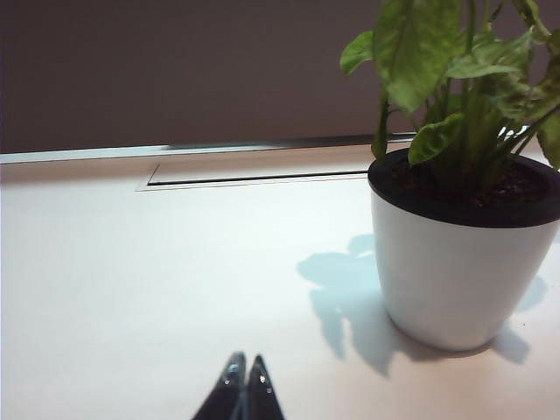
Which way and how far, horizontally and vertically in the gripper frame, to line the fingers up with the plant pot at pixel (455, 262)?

To center the plant pot at pixel (455, 262) on the tool axis, the gripper moves 4 inches right and 3 inches down.

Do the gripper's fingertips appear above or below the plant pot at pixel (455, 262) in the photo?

The gripper's fingertips appear below the plant pot at pixel (455, 262) in the photo.

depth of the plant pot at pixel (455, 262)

As far as I can tell, the plant pot at pixel (455, 262) is 10 inches from the camera.

